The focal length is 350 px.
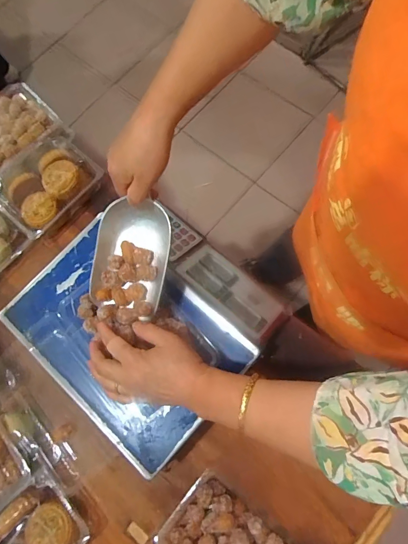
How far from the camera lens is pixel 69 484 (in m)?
0.531

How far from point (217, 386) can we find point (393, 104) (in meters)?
0.284

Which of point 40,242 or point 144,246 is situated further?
point 40,242

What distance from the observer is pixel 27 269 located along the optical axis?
25.87 inches

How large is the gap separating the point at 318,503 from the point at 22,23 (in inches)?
79.81

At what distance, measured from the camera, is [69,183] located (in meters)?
0.627

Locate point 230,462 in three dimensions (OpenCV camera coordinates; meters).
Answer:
(0.044, 0.312, 0.562)

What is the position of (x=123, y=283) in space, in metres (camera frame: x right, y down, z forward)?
(-0.109, 0.015, 0.472)

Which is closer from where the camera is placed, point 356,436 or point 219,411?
point 356,436

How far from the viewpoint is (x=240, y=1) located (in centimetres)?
31.8

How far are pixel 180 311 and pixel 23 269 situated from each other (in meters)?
0.346

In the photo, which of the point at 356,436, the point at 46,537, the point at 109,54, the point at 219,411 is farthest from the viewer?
the point at 109,54

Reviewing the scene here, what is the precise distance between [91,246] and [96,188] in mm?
183

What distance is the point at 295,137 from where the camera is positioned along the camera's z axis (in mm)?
1500

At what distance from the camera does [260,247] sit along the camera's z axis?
1.307 m

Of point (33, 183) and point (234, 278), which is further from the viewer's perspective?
point (33, 183)

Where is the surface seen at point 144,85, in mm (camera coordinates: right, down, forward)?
(-257, -799, 1520)

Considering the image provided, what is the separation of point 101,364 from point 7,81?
5.191 ft

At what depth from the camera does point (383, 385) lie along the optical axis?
0.299 m

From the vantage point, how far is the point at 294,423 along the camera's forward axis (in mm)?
311

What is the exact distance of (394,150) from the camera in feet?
0.610

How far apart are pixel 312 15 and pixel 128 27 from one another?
160.2 centimetres

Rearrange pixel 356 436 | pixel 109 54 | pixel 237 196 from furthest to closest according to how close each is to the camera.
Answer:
pixel 109 54, pixel 237 196, pixel 356 436
